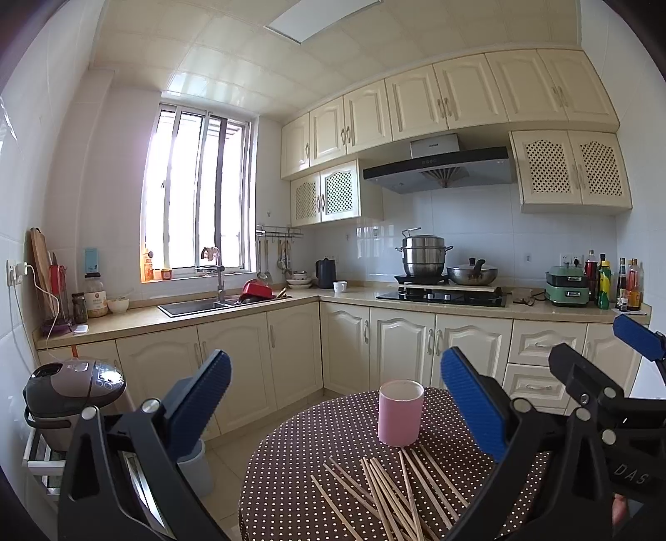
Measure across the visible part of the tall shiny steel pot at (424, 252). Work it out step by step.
True span: about 24.9 cm
Edges: (413, 276), (429, 235)
Apparent span = sqrt((429 - 413)^2 + (276 - 235)^2) = 44 px
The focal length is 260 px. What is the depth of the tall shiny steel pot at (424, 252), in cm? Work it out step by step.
Distance from the camera = focal length * true span / apparent span = 260 * 24.9 / 44 = 147.1 cm
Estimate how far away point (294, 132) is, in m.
1.851
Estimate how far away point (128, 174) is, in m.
0.988
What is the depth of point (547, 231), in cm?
112.2
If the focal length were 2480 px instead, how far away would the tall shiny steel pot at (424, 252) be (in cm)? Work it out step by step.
Distance from the camera = focal length * true span / apparent span = 2480 * 24.9 / 44 = 1403.5 cm
